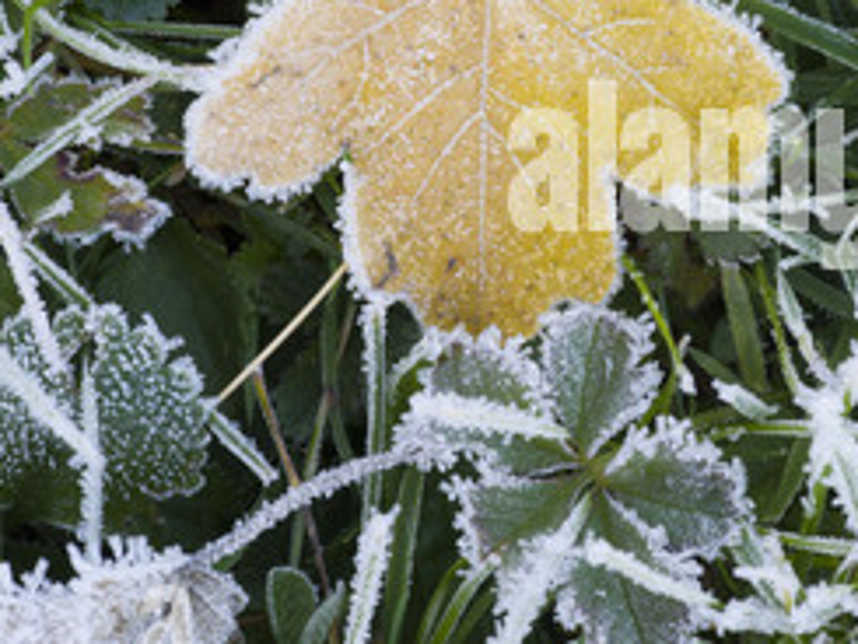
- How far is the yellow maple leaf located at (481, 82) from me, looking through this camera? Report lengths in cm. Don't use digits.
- Twenty-seven centimetres
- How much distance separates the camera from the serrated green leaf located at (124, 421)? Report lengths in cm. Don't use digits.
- Twenty-seven centimetres
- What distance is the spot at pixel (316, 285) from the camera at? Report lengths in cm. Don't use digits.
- Twenty-nine centimetres
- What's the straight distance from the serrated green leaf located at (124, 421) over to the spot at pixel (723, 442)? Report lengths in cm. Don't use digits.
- Seven centimetres
